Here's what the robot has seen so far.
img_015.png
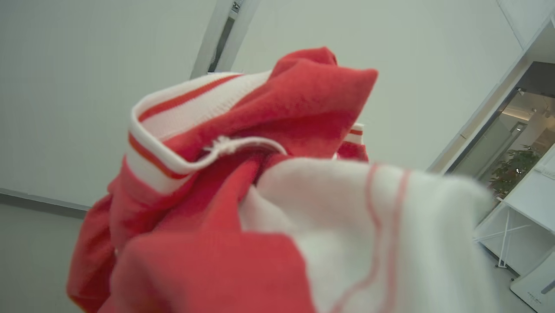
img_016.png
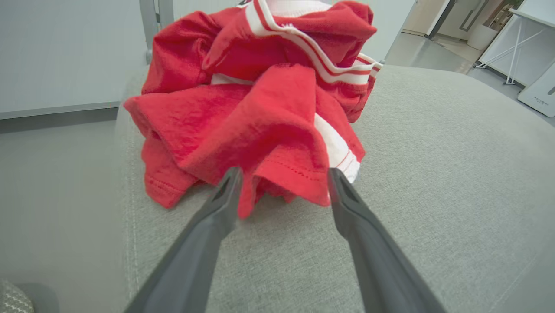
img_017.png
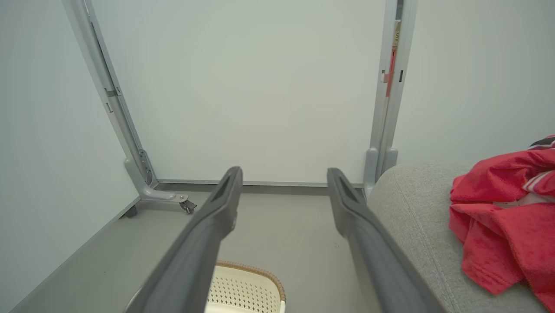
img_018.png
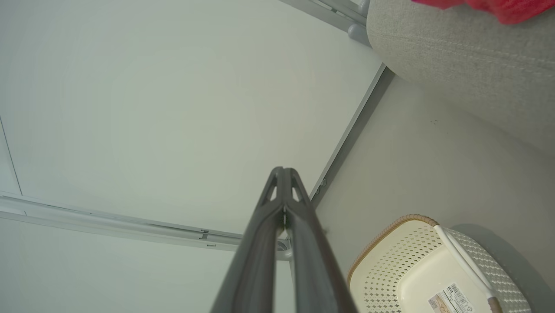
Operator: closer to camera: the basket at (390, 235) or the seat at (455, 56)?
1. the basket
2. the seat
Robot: 2
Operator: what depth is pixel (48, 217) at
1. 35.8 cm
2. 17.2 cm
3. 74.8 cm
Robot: 3
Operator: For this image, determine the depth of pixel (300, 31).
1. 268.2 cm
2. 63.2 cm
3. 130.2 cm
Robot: 2
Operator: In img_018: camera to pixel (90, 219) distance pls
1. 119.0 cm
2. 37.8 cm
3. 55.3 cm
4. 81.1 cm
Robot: 4
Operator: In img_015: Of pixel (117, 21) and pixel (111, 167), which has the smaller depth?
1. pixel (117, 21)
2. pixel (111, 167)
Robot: 1
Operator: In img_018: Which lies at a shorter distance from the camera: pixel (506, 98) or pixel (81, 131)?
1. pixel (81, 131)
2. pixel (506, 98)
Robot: 2
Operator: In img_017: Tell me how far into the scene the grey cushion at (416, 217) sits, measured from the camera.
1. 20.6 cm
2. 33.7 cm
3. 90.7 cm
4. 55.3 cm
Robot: 2
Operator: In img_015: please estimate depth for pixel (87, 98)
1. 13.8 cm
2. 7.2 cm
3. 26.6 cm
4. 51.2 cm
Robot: 4
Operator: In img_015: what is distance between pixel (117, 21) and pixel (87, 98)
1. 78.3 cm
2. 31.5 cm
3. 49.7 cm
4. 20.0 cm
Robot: 4
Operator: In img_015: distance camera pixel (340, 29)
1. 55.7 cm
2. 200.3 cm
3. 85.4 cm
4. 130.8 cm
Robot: 1
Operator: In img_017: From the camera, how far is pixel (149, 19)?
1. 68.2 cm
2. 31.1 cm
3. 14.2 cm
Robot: 1
